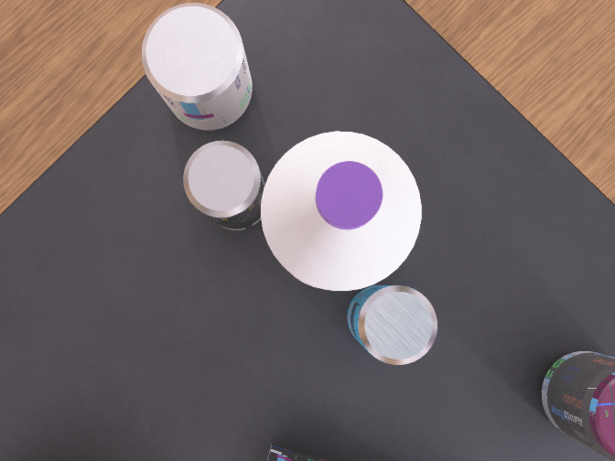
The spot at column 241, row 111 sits 65.2 cm from the camera.
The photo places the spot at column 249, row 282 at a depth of 66.0 cm.
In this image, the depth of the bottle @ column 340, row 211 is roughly 35.2 cm.
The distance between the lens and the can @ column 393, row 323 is 52.5 cm.
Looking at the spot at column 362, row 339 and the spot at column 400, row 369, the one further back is the spot at column 400, row 369.
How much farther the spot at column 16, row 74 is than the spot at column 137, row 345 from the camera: 67.7 cm.
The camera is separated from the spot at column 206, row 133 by 66.9 cm.
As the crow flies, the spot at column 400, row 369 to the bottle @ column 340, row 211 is 33.4 cm.
